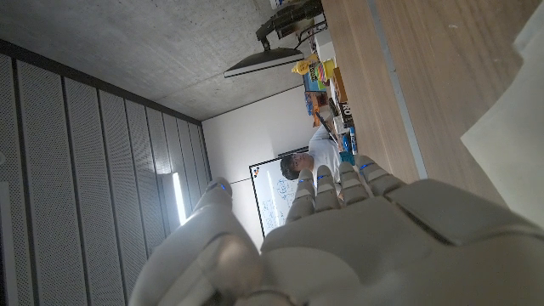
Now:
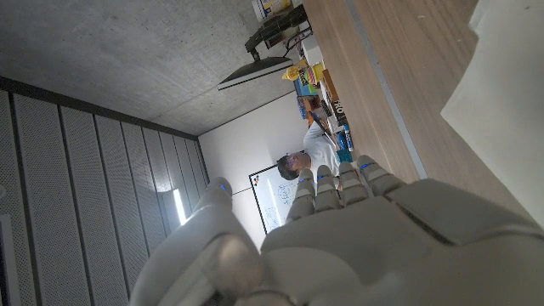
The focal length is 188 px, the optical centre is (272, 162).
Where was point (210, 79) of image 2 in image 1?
[218, 64]
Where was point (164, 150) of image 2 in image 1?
[166, 133]
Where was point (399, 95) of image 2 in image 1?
[415, 109]
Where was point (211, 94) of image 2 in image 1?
[217, 80]
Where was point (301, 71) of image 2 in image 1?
[311, 66]
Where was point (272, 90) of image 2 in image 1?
[280, 82]
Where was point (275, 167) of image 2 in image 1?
[277, 162]
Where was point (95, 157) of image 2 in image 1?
[97, 133]
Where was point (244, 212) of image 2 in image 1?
[241, 203]
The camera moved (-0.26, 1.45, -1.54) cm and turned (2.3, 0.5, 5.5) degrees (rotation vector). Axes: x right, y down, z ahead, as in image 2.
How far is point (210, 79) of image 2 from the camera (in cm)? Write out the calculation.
Match in image 1: (218, 64)
Lens distortion: small, but non-square pixels can throw off triangulation
Estimated depth ≈ 166.6 cm
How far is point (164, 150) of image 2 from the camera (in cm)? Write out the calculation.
Match in image 1: (166, 133)
Lens distortion: small
With the camera's turn undone = (166, 133) rotated by (-2.3, -0.5, -5.5) degrees = (162, 151)
Disparity in x = 162 - 164 = -2 px, too small to triangulate
Estimated depth ≈ 201.0 cm
